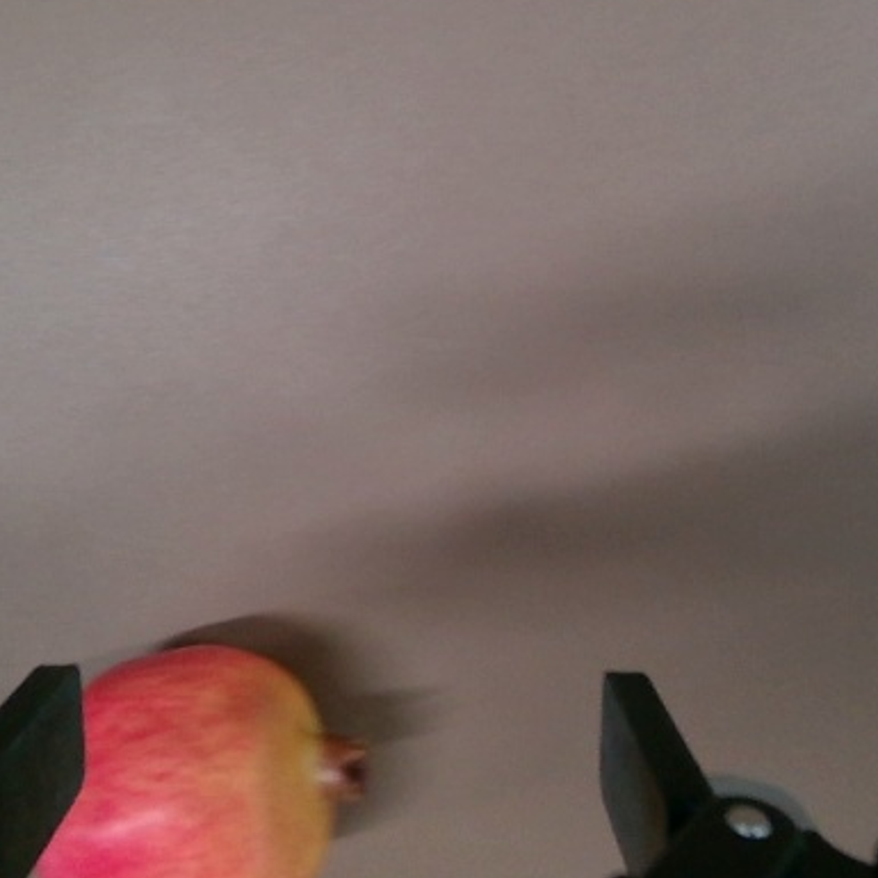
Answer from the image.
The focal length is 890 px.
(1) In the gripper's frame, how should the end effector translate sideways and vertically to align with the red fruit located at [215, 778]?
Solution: left: 3.4 cm; down: 4.3 cm
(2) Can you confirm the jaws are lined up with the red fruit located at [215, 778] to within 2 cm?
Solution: no
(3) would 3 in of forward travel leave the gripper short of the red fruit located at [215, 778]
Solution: no
